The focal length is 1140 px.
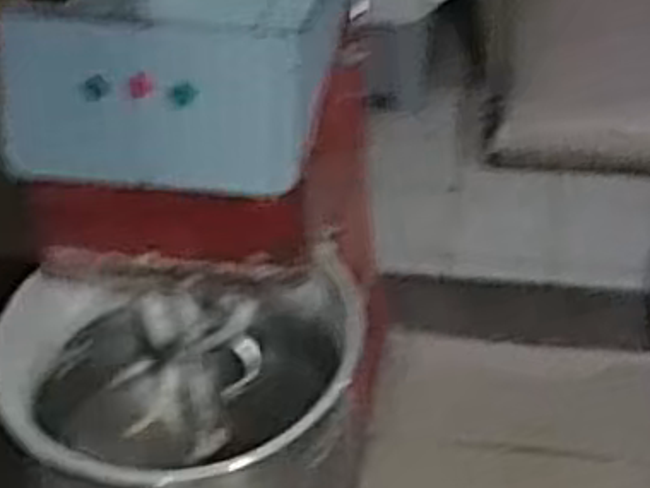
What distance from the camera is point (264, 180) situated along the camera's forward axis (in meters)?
1.194

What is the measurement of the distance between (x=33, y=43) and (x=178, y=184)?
0.201m

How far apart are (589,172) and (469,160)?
270mm

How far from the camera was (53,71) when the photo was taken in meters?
1.166

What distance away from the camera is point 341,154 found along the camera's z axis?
5.503 ft

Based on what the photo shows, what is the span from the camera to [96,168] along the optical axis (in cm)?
121.3

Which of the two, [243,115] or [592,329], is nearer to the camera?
[243,115]

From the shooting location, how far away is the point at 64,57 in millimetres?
1158

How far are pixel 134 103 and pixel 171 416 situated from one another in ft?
1.730

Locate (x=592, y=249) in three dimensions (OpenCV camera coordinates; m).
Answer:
(0.535, 0.010, 2.246)

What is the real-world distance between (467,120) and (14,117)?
136.6cm

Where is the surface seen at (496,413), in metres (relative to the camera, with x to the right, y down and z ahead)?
(0.249, 0.244, 1.637)

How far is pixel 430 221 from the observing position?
93.79 inches

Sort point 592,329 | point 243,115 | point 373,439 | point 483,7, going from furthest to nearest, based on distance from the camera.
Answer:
point 483,7 → point 592,329 → point 373,439 → point 243,115

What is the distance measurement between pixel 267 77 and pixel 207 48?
2.59 inches

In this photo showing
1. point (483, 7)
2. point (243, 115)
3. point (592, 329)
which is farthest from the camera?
point (483, 7)

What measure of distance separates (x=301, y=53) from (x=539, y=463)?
75.3cm

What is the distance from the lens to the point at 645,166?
2153 millimetres

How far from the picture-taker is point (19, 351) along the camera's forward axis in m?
1.384

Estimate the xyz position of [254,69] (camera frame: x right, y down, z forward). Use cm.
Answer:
(-7.0, -17.5, 114.8)

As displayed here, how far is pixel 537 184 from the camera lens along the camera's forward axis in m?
2.258

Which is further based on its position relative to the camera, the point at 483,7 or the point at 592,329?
the point at 483,7
